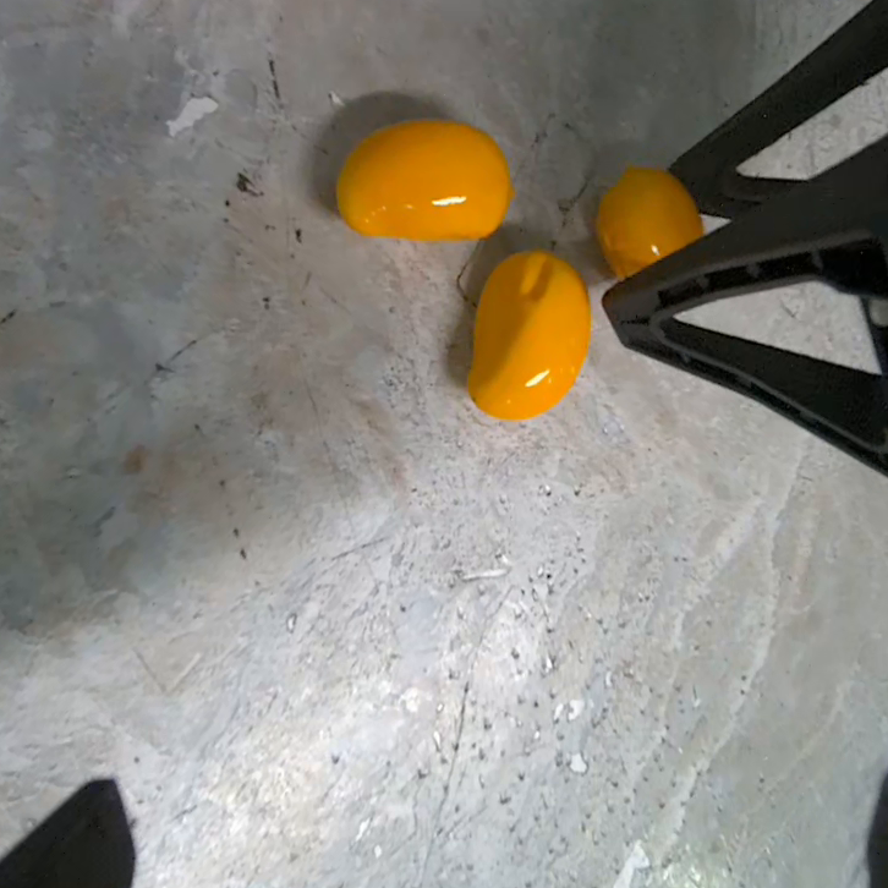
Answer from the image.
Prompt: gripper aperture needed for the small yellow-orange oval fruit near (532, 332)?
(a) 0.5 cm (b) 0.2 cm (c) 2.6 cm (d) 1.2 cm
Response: c

